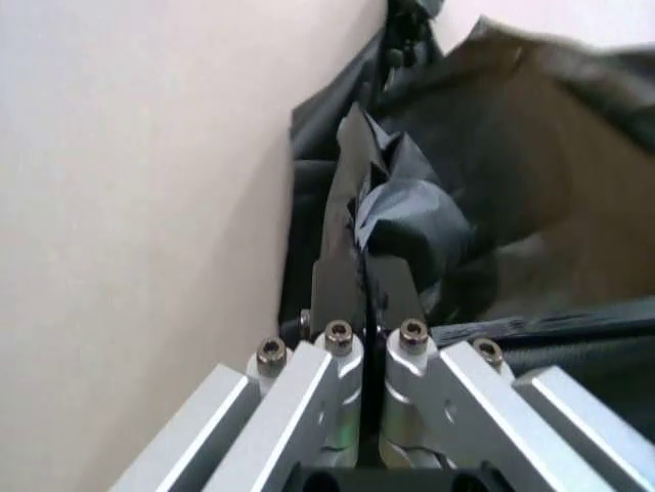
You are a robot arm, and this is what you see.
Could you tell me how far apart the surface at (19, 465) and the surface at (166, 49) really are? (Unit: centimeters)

In the real scene, the surface at (19, 465) and the surface at (166, 49) are separated by 35.6 centimeters, point to point.

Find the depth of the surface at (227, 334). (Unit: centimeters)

The depth of the surface at (227, 334) is 38.5 centimeters.

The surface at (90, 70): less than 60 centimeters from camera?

Yep

